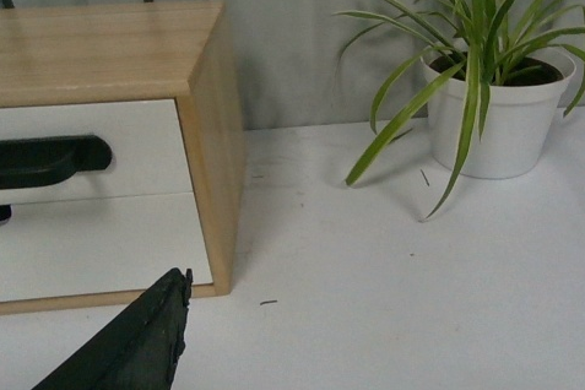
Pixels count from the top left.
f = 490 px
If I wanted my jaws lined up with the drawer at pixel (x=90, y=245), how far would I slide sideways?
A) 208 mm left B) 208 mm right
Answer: A)
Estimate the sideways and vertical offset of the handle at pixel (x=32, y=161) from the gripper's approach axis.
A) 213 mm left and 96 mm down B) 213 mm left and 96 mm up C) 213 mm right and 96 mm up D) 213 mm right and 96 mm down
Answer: A)
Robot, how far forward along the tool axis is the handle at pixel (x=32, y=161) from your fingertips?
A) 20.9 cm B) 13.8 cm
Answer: A)
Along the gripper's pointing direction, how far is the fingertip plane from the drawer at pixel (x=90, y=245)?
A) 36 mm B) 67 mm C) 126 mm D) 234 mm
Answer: D)
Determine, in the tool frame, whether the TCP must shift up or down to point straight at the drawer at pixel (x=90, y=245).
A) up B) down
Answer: B)
